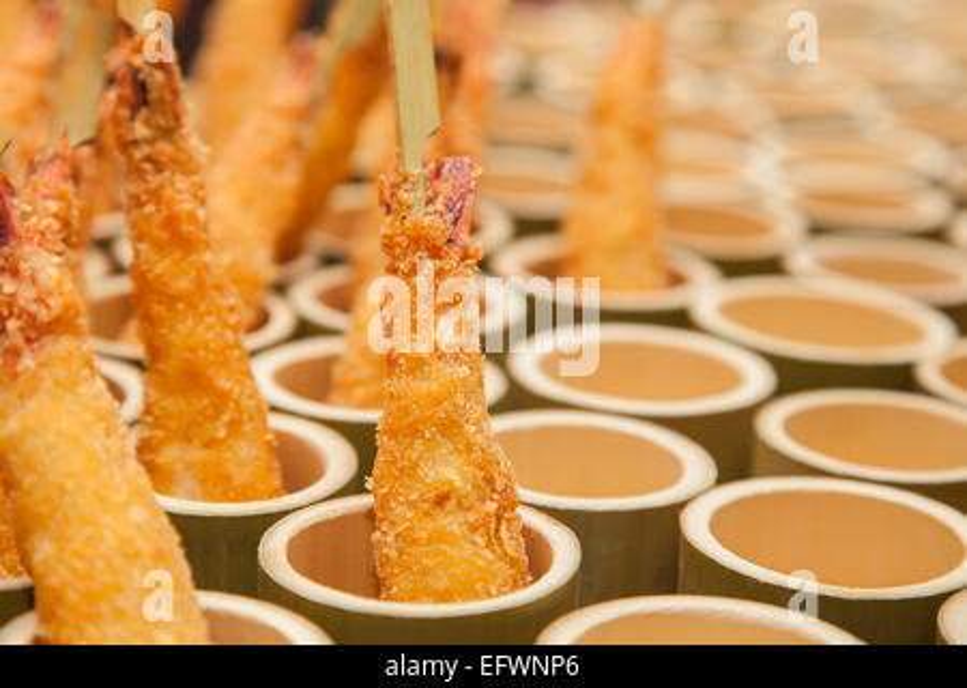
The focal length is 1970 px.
The depth of the bamboo cup at column 349, row 581 is 39.1 cm.
The cup rim at column 409, row 611 has a depth from the camera of 35.1 cm.
The battered shrimp at column 185, row 308 has a depth from the camera of 41.0 cm.
The distance from the camera to the spot at column 396, row 568 is 37.2 cm.
The picture puts the spot at column 138, row 18 at a depth of 38.2 cm.
Depth-wise, the spot at column 218, row 297 exceeds the spot at column 31, row 486 by 6.9 cm.
